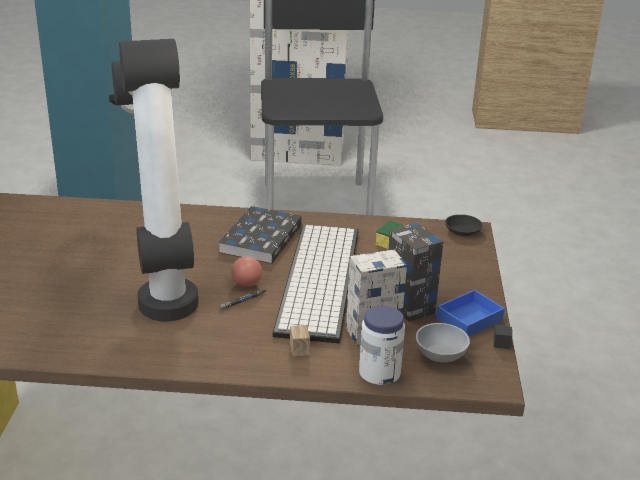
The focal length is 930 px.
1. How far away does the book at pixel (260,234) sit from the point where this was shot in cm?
207cm
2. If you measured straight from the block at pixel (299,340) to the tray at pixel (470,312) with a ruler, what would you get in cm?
38cm
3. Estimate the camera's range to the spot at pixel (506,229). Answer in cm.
358cm
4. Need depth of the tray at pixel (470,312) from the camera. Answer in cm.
187cm
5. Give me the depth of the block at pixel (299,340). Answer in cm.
171cm
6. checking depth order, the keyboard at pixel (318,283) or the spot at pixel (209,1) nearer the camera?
the keyboard at pixel (318,283)
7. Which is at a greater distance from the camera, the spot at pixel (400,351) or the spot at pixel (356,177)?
the spot at pixel (356,177)
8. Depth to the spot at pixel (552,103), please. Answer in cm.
436cm
